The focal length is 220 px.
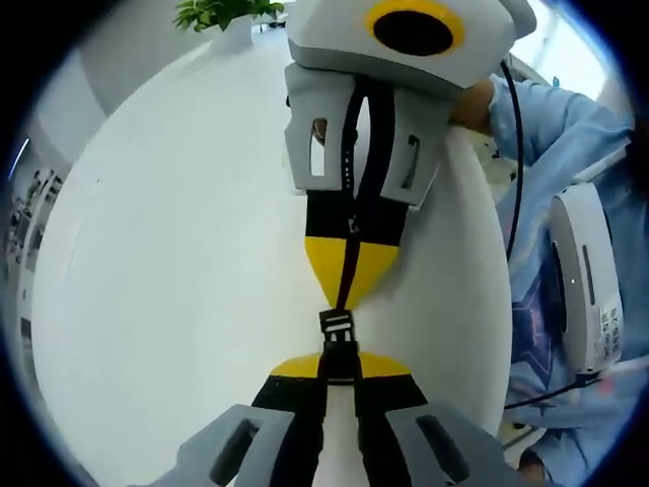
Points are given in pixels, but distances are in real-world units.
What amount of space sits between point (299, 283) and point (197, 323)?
3.29 inches

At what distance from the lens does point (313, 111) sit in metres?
0.069

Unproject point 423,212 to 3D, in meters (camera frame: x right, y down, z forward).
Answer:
(0.071, -0.033, 0.159)

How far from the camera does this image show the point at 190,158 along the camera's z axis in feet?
0.607

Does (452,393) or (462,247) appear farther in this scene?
(462,247)

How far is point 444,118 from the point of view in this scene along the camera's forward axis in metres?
0.068

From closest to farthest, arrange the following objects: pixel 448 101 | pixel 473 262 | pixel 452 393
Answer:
pixel 448 101 < pixel 452 393 < pixel 473 262

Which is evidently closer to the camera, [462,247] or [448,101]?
[448,101]

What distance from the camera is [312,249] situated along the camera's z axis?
0.307 ft

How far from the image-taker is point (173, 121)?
0.223 meters

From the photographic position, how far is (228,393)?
111mm

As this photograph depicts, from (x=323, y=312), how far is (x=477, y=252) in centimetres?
13.2

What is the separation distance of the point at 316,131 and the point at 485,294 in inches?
6.36

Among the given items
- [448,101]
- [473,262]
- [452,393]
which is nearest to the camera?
[448,101]

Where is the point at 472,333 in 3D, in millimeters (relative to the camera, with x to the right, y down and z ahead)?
(102, 58, 127)

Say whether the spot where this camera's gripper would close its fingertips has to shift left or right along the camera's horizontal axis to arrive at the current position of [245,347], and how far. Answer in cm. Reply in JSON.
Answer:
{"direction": "left", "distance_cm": 5.6}

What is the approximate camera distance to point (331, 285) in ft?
0.340

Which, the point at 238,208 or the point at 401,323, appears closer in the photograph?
the point at 401,323

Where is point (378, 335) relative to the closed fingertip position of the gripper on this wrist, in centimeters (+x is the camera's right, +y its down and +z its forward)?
(3.1, 0.1, 0.4)

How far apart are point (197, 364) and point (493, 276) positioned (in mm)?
240

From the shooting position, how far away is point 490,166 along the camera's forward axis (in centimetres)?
106.5

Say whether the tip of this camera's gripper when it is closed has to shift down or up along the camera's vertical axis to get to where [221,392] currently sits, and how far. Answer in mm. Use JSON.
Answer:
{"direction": "down", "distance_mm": 45}

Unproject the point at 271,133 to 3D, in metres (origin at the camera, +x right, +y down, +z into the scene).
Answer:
(-0.066, -0.127, 0.194)

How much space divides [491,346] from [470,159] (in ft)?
0.623

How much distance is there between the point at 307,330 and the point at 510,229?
0.676 feet

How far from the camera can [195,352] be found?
12.0cm

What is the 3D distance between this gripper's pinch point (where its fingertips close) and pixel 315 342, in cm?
1.0
